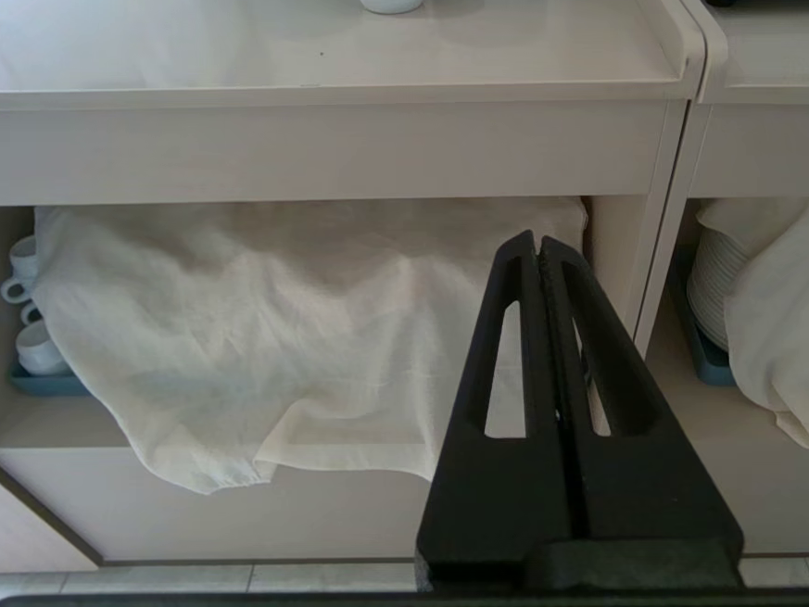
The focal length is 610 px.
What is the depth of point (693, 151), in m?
0.479
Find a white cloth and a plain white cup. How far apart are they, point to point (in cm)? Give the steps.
White cloth: pixel (259, 322), depth ≈ 74.2 cm
Plain white cup: pixel (42, 360), depth ≈ 80.3 cm
Offset across the image ≈ 32.2 cm
Depth offset = 80.3 − 74.2 = 6.1 cm
Total distance = √(offset across the image² + depth offset²) = √(32.2² + 6.1²) = 32.8 cm
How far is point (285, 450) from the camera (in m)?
0.766
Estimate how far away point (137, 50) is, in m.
0.483
